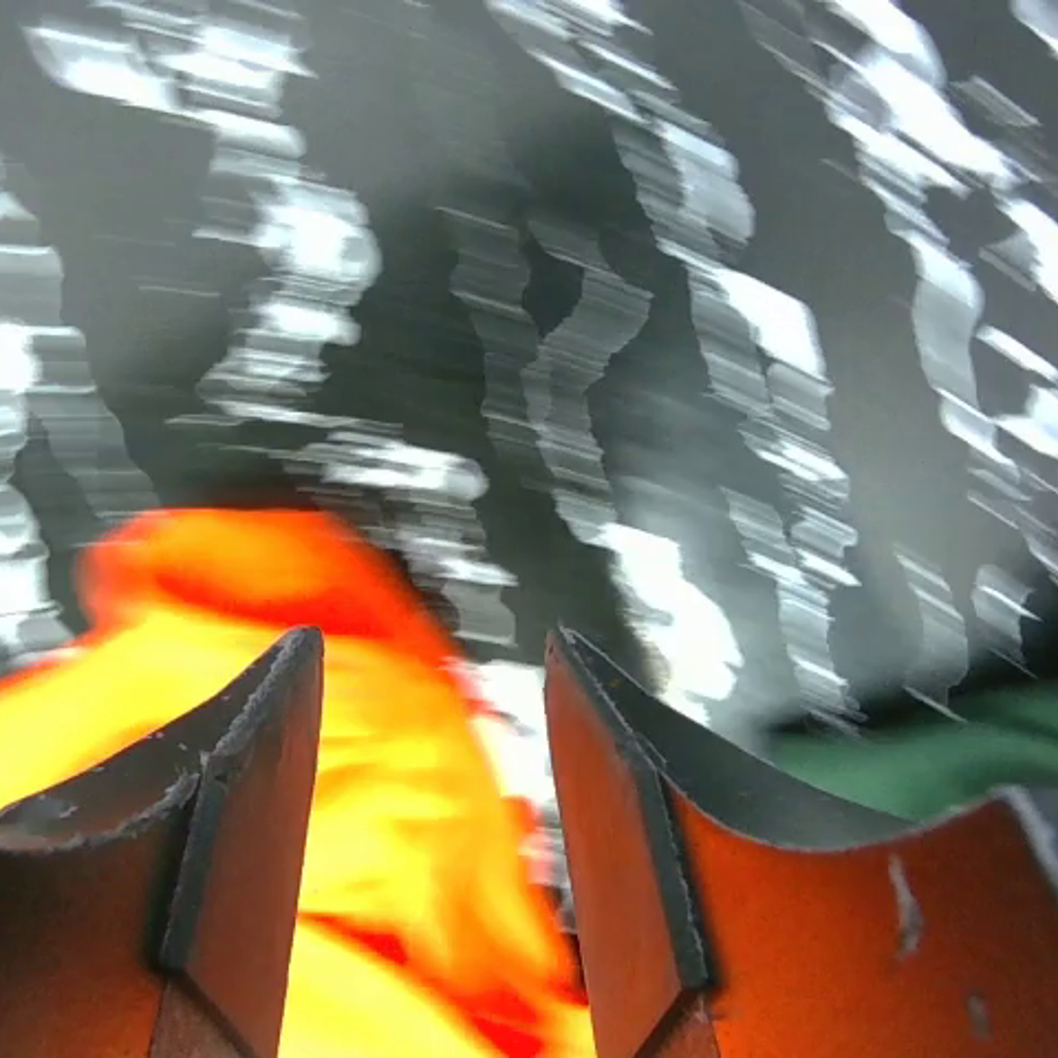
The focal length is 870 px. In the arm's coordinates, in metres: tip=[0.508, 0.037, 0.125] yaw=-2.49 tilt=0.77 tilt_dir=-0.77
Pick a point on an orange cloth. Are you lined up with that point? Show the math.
Orange cloth: pixel (426, 946)
Where the gripper would land if lowered vertically: (485, 564)
Error right in the picture ≈ -0.015 m
Error up in the picture ≈ -0.108 m
Picture right, in the arm's axes = (cos(yaw), sin(yaw)) = (cos(-2.49), sin(-2.49)) = (-0.795, -0.606)
Picture up, in the arm's axes = (-sin(yaw), cos(yaw)) = (0.606, -0.795)
Move = error right × picture right + error up × picture up = -0.015 × (-0.795, -0.606) + (-0.108) × (0.606, -0.795) = (-0.054, 0.095) m
Goal = tip + move = (0.508, 0.037) + (-0.054, 0.095) = (0.454, 0.132) m
Distance to move = √((-0.054)² + 0.095²) = 0.109 m
Lined up (within 0.02 m)? 0.109 ≥ 0.02, so no
